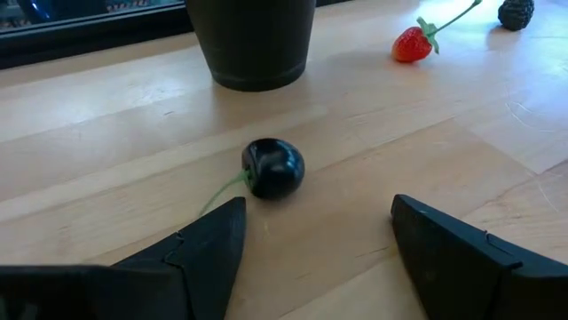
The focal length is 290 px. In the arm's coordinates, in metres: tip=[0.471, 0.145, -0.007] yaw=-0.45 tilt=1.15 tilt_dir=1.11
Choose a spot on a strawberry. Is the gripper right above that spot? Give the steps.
Strawberry: pixel (413, 44)
Going straight down, the gripper lands at: (312, 221)
Gap right in the picture: about 0.079 m
Gap up in the picture: about 0.139 m
Picture right, in the arm's axes = (cos(yaw), sin(yaw)) = (cos(-0.45), sin(-0.45)) = (0.900, -0.435)
Picture up, in the arm's axes = (-sin(yaw), cos(yaw)) = (0.435, 0.900)
Move = gap right * picture right + gap up * picture up = 0.079 * (0.900, -0.435) + 0.139 * (0.435, 0.900) = (0.132, 0.091) m
New position = tip + move = (0.471, 0.145) + (0.132, 0.091) = (0.603, 0.236) m
Length of the move = sqrt(0.132^2 + 0.091^2) = 0.160 m
Lined up (within 0.02 m)? 0.160 >= 0.02, so no
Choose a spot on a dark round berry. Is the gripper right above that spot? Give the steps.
Dark round berry: pixel (273, 167)
Going straight down, the gripper lands at: (312, 221)
Gap right in the picture: about -0.015 m
Gap up in the picture: about 0.014 m
Picture right, in the arm's axes = (cos(yaw), sin(yaw)) = (cos(-0.45), sin(-0.45)) = (0.900, -0.435)
Picture up, in the arm's axes = (-sin(yaw), cos(yaw)) = (0.435, 0.900)
Move = gap right * picture right + gap up * picture up = -0.015 * (0.900, -0.435) + 0.014 * (0.435, 0.900) = (-0.007, 0.019) m
New position = tip + move = (0.471, 0.145) + (-0.007, 0.019) = (0.464, 0.164) m
Length of the move = sqrt((-0.007)^2 + 0.019^2) = 0.02025 m
Lined up (within 0.02 m)? 0.02025 >= 0.02, so no
